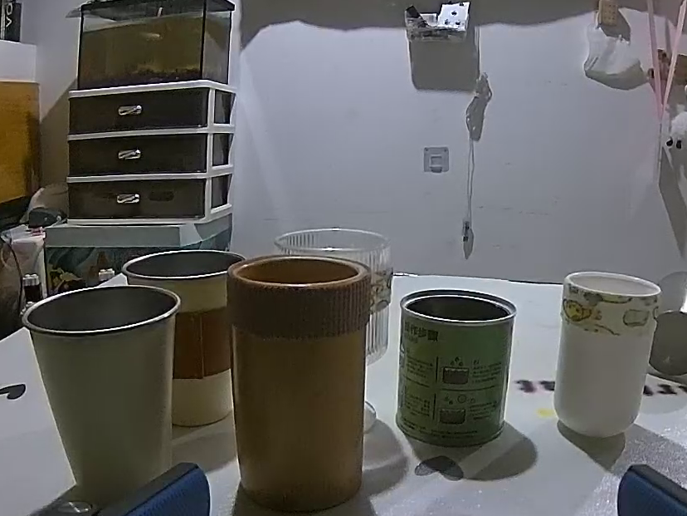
[request] Find a steel cup. Give the pixel, then the depth in mm.
[reply] (685, 321), 491 mm
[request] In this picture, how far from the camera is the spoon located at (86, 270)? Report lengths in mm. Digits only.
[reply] not in this picture
[request] Is there an upright brown cup in this image?
[reply] yes
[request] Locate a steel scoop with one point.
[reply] not in the image
[request] Where in the image can you see a white cup?
[reply] (606, 355)
[request] In this picture, how far from the camera is the steel tumbler located at (104, 384)? Report lengths in mm. Digits only.
[reply] 265
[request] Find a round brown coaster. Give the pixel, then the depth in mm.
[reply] no round brown coaster in view
